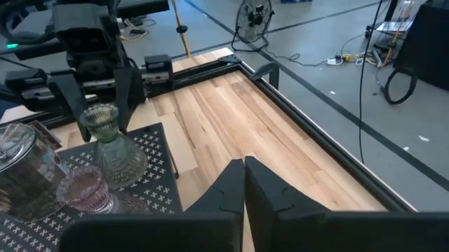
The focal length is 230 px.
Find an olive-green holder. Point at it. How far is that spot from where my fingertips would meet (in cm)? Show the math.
Where the fingertips would meet: pixel (245, 165), depth ≈ 10.9 cm
Olive-green holder: pixel (112, 151), depth ≈ 25.1 cm
Ahead = object depth − fingertip depth = 25.1 − 10.9 = 14.2 cm
Right of the fingertips ≈ -13.3 cm
Down from the fingertips ≈ 0.9 cm
Total distance = √(ahead² + right² + down²) = √(14.2² + (-13.3)² + 0.9²) = 19.5 cm
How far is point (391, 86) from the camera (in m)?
1.959
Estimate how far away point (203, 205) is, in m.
0.061
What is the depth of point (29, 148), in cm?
23.9
